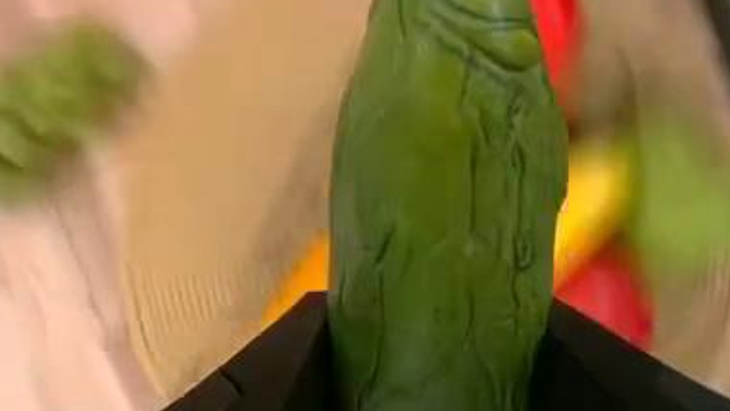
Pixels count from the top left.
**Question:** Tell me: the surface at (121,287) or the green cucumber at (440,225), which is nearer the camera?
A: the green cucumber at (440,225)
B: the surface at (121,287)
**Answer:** A

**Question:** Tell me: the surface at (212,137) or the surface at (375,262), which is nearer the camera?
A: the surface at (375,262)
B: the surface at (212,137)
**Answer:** A

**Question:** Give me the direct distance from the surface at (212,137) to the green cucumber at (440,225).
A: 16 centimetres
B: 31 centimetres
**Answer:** B

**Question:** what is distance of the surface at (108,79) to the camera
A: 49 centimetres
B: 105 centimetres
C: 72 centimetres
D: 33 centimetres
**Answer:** D

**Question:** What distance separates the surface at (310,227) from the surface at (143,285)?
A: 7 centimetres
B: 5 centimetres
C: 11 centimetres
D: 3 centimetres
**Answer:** C

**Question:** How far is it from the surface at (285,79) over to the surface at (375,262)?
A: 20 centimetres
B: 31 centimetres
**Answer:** B

